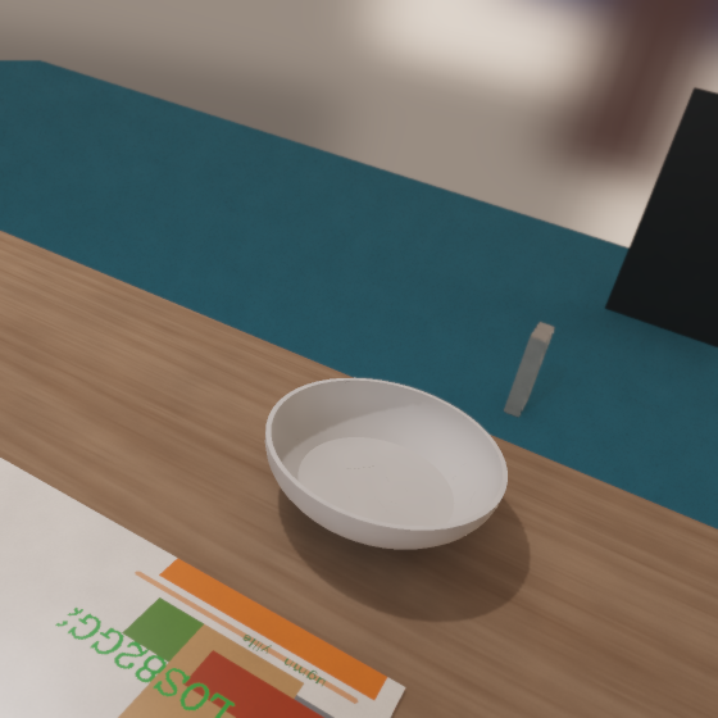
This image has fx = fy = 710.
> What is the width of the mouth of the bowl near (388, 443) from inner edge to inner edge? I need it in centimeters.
10.7
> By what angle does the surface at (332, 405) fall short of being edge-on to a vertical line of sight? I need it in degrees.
32
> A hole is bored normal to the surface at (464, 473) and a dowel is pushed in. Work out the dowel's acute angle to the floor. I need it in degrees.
47
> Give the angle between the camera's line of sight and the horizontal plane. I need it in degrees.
28
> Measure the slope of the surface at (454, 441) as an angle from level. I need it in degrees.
56
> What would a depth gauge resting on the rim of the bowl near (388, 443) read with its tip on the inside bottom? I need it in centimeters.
2.5
